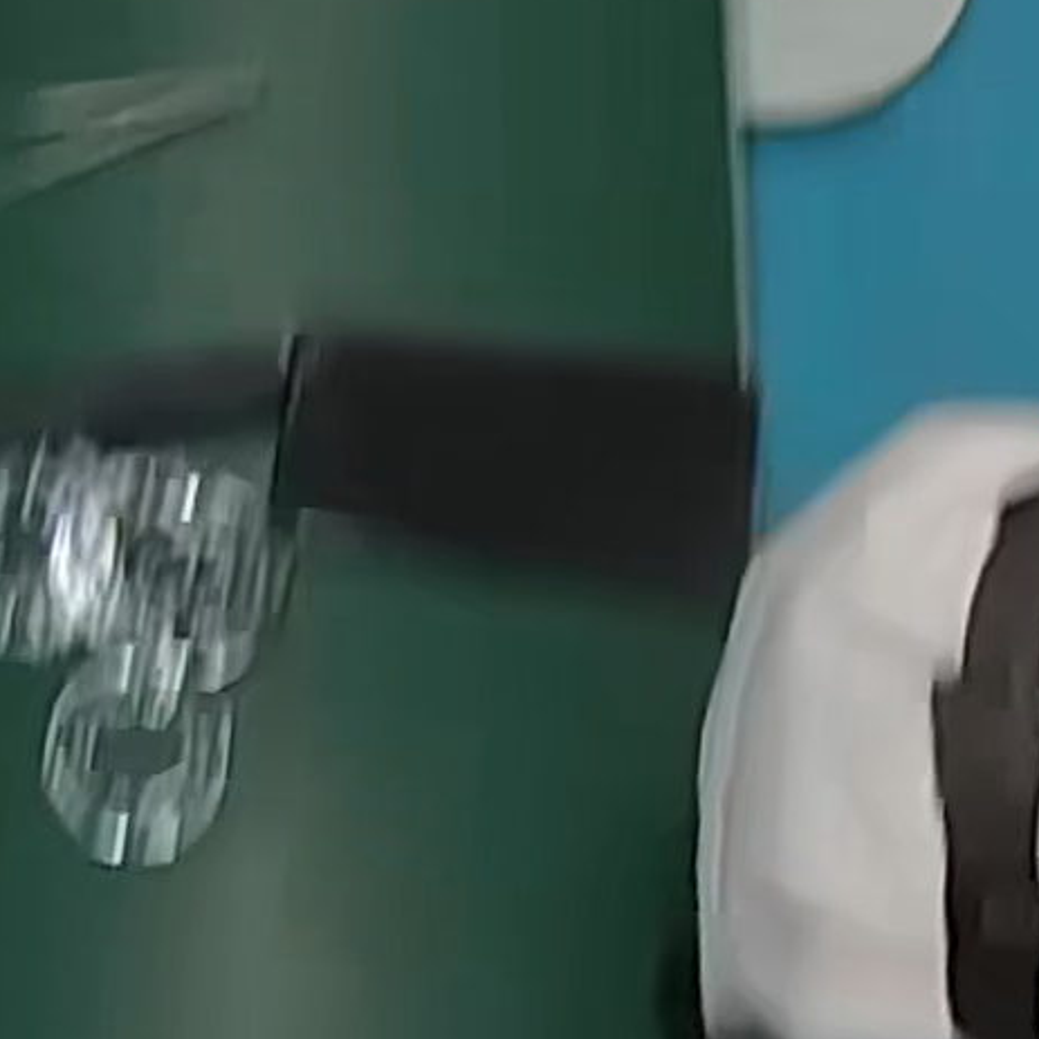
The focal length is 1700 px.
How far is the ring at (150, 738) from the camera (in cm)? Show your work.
Edges: (137, 640), (137, 870)
Physical span ≈ 7.6 cm
Span in pixels = 870 - 640 = 230 px
Distance = focal length · physical span / span in pixels = 1700 · 7.6 / 230 = 56.2 cm
